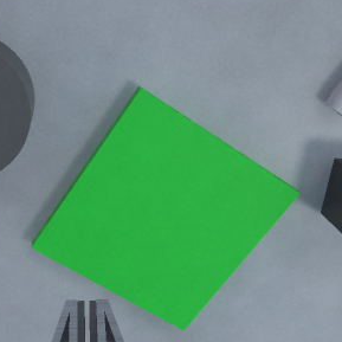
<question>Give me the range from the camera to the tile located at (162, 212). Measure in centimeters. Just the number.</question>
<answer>23.5</answer>
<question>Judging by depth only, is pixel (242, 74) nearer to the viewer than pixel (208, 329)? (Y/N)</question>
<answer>Y</answer>
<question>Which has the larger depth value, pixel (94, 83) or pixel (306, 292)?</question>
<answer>pixel (306, 292)</answer>
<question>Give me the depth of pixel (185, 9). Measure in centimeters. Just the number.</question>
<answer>21.2</answer>
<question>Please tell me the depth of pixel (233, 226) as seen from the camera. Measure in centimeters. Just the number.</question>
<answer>24.4</answer>
